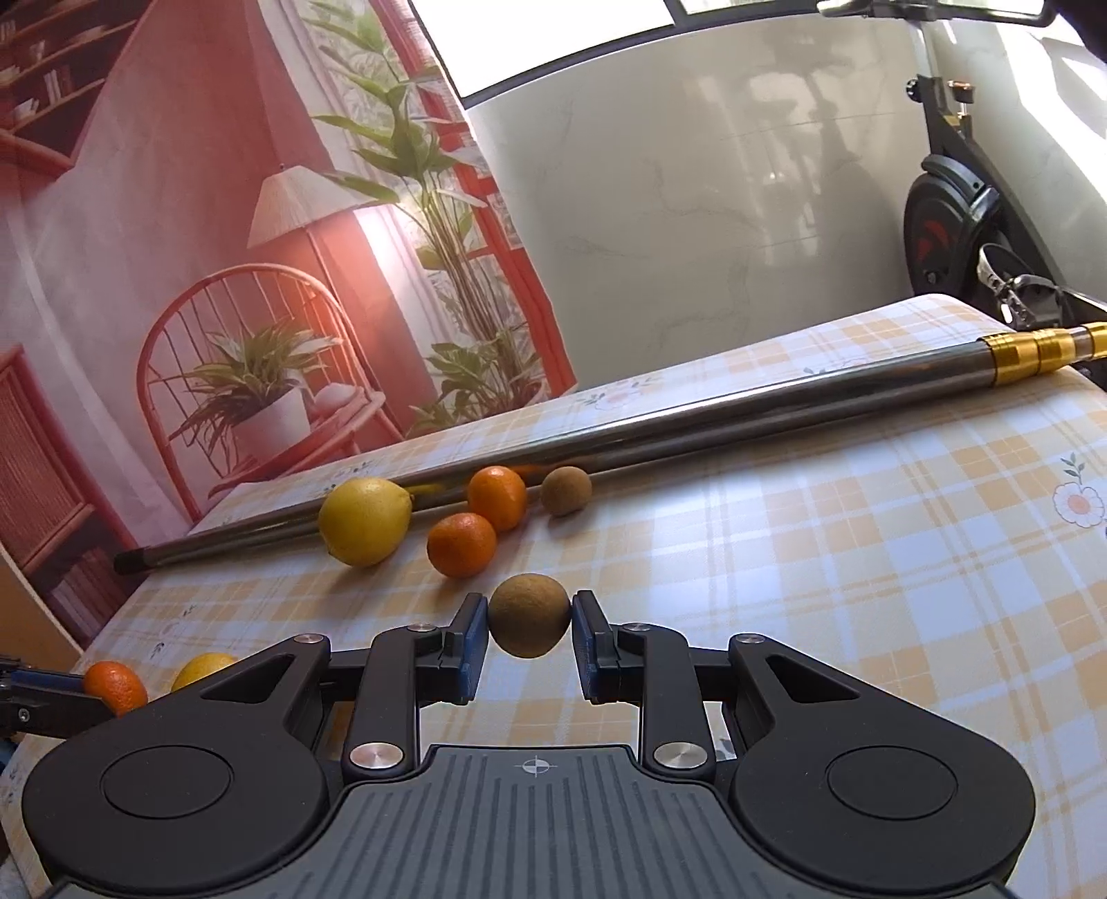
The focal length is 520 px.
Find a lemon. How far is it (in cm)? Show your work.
Position in the image: (365, 523)
Edges: (342, 563), (384, 479)
Span in the image = √((384 - 342)² + (563 - 479)²) = 94 px
Real span ≈ 6.0 cm
Distance from the camera = focal length · real span / span in the image = 520 · 6.0 / 94 = 33.2 cm
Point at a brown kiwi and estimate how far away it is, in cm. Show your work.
Position in the image: (530, 616)
Edges: (529, 573), (529, 658)
Span in the image = 658 - 573 = 85 px
Real span ≈ 2.3 cm
Distance from the camera = focal length · real span / span in the image = 520 · 2.3 / 85 = 14.1 cm
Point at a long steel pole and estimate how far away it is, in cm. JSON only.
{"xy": [692, 429], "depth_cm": 27.8}
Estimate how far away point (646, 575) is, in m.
0.23
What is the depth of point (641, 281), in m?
1.25
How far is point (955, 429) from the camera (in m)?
0.20
